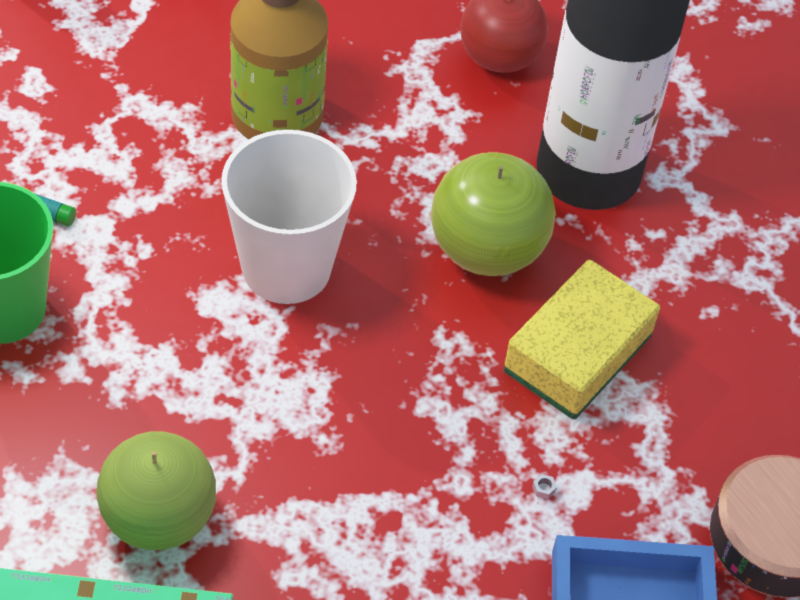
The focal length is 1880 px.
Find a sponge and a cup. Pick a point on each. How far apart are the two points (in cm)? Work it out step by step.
Sponge: pixel (581, 339), depth: about 120.6 cm
Cup: pixel (288, 199), depth: about 125.8 cm
Offset across the image: about 21.2 cm
Depth offset = 125.8 - 120.6 = 5.2 cm
Total distance = sqrt(offset across the image^2 + depth offset^2) = sqrt(21.2^2 + 5.2^2) = 21.8 cm
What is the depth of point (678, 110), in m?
1.377
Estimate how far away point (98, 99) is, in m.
1.344
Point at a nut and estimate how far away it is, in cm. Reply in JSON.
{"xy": [547, 481], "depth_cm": 117.9}
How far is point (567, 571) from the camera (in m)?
1.122
